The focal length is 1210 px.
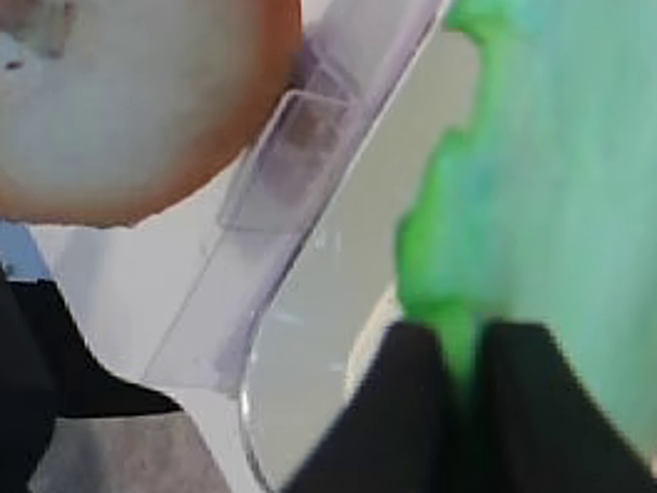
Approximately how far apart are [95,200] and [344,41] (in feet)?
0.250

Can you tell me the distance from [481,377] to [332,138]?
8.10 inches

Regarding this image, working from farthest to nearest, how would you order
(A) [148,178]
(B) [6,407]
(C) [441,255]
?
(B) [6,407]
(A) [148,178]
(C) [441,255]

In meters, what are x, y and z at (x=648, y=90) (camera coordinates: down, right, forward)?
(-0.019, 0.040, 0.149)

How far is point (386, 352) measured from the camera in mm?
111

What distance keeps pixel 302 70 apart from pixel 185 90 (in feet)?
0.122

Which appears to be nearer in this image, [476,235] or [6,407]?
[476,235]

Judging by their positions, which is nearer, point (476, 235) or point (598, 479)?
point (598, 479)

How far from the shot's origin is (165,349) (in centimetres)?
32.5

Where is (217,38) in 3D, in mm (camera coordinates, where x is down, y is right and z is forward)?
(-51, -27, 301)

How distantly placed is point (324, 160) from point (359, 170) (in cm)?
3.5

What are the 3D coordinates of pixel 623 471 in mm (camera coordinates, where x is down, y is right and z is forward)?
(16, 21, 88)

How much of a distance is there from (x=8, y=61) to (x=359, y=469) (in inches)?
8.39

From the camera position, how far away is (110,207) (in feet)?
1.048

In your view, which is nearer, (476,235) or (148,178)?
(476,235)

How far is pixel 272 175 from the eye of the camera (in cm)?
32.6

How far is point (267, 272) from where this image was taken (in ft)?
1.042

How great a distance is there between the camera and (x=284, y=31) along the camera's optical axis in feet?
1.018

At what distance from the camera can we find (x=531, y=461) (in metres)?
0.090

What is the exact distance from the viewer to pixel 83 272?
41.1 centimetres

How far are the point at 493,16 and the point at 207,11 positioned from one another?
6.96 inches

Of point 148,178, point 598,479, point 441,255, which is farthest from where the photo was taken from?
point 148,178

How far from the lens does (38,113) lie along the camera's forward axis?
0.959 feet
